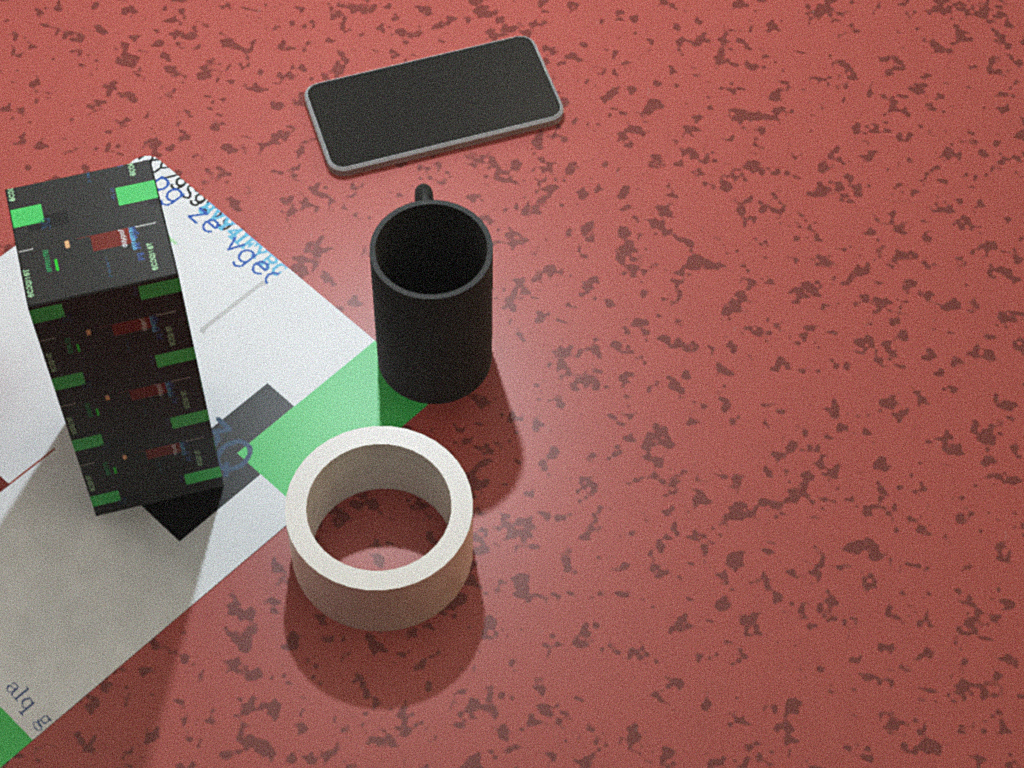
<question>Guess how far the phone located at (432, 105) is from the lens.</question>
<answer>Approximately 49.3 inches.</answer>
<question>Depth reading at the box located at (115, 334)?</question>
<answer>Approximately 38.2 inches.</answer>
<question>Given pixel (167, 270) and pixel (909, 415), return the one farther from the camera.</question>
<answer>Pixel (909, 415).</answer>
<question>The mug located at (432, 328) is how far from the camera?</question>
<answer>Approximately 42.5 inches.</answer>
<question>how about pixel (510, 127), is it farther than 30 inches from the camera</question>
<answer>Yes.</answer>
<question>Which sits in front relative to the camera, pixel (416, 298) or pixel (420, 174)?</question>
<answer>Pixel (416, 298).</answer>
<question>How far would I have to move to get from the box located at (115, 334) to the mug located at (432, 328) in a straight line?</question>
<answer>Approximately 7.3 inches.</answer>
